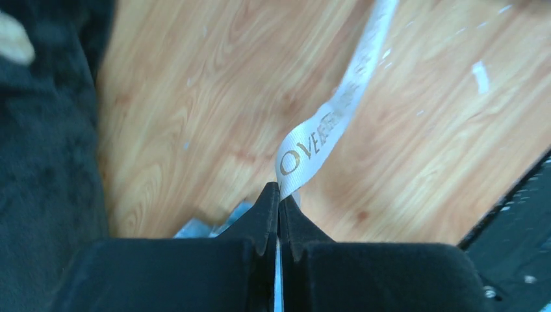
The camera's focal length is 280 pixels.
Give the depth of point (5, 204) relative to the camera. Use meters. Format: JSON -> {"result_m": 0.230}
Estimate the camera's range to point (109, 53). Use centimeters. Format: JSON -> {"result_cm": 36.5}
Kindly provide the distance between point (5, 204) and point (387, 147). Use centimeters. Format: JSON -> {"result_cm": 37.8}
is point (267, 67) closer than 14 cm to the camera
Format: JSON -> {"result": false}
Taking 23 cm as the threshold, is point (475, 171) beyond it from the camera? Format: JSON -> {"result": true}
